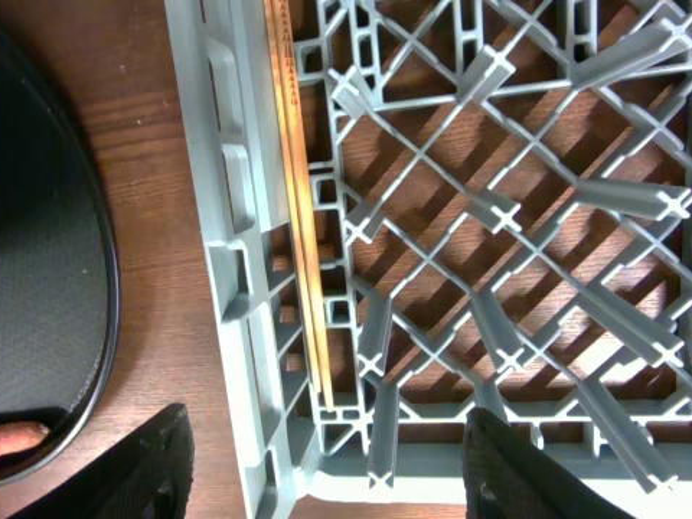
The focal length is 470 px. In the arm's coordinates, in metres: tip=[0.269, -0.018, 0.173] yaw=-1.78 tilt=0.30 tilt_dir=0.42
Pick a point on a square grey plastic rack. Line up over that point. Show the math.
Square grey plastic rack: at (355, 466)
Where the gripper would land: (377, 260)
Offset right in the image ~ -0.009 m
Offset up in the image ~ -0.123 m
Image right, in the arm's axes = (cos(yaw), sin(yaw)) = (cos(-1.78), sin(-1.78)) = (-0.208, -0.978)
Image up, in the arm's axes = (-sin(yaw), cos(yaw)) = (0.978, -0.208)
Move = offset right * image right + offset up * image up = -0.009 * (-0.208, -0.978) + (-0.123) * (0.978, -0.208) = (-0.118, 0.034) m
Goal = tip + move = (0.269, -0.018) + (-0.118, 0.034) = (0.151, 0.016) m
Length of the move = sqrt((-0.118)**2 + 0.034**2) = 0.123 m
Lined up already (within 0.02 m)? 0.123 >= 0.02, so no
